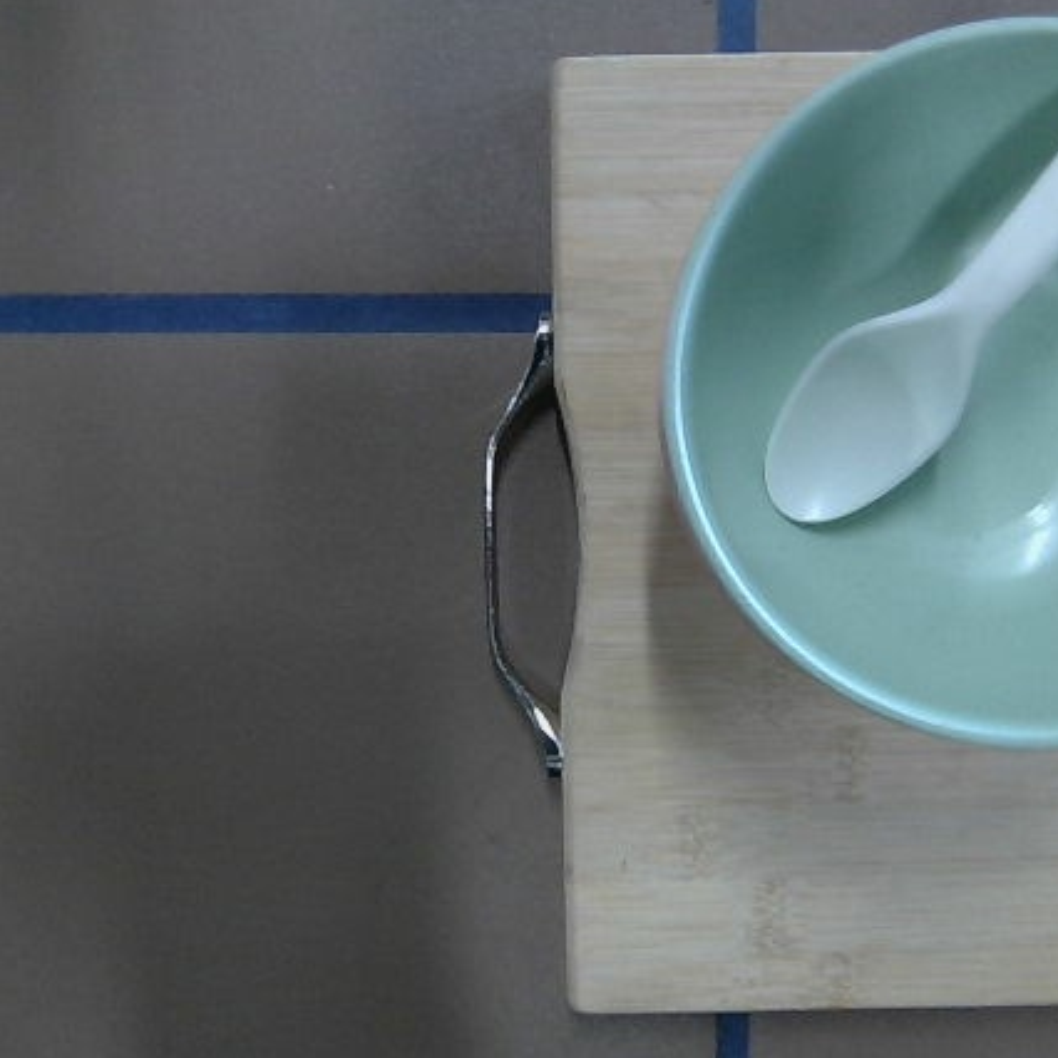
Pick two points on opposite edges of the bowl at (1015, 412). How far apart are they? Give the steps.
True size ≈ 13.5 cm
Endpoints: (1015, 21), (1015, 743)
Size in the image = 743 - 21 = 722 px
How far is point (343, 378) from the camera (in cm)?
30.1
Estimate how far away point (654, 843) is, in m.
0.289
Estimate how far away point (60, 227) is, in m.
0.299
